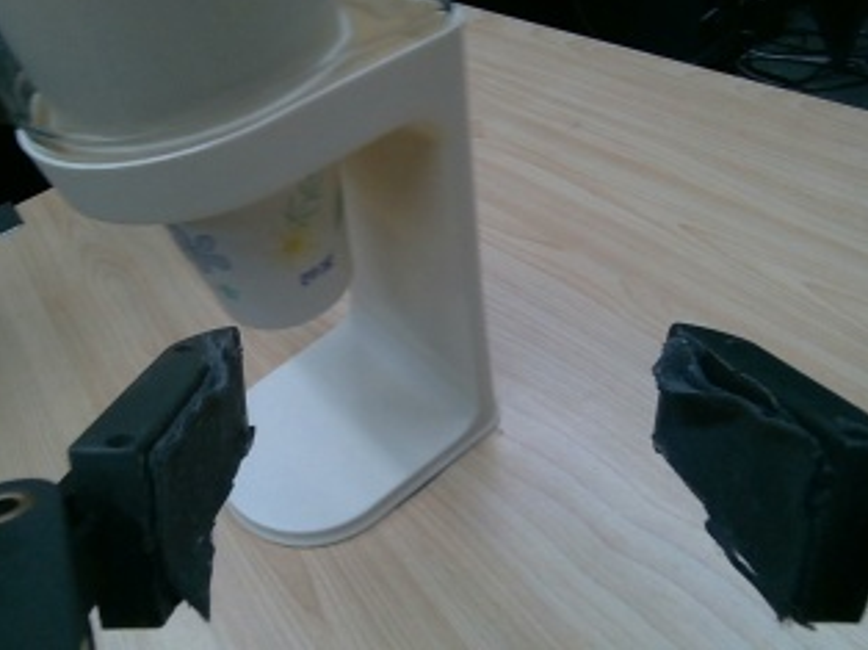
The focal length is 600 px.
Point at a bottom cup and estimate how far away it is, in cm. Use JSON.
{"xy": [272, 264], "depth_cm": 19.1}
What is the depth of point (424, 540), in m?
0.256
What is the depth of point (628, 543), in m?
0.242
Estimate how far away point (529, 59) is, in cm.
55.2
